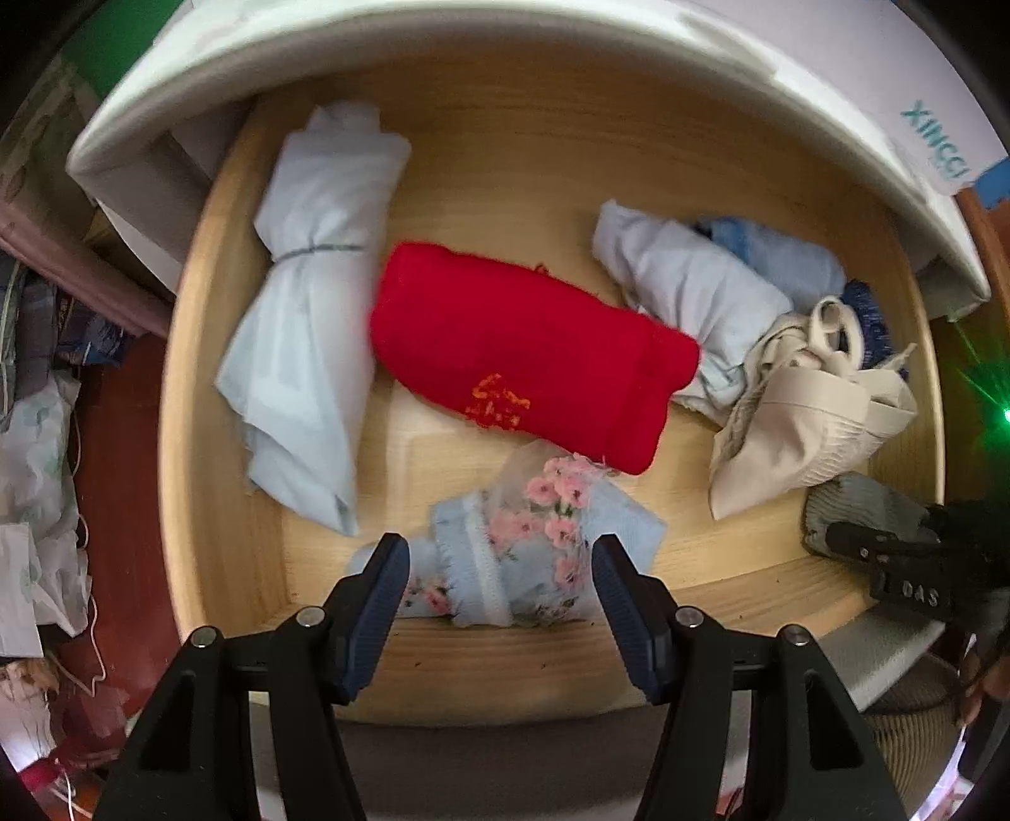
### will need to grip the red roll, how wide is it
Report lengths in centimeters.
6.0 centimetres

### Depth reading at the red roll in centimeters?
12.9 centimetres

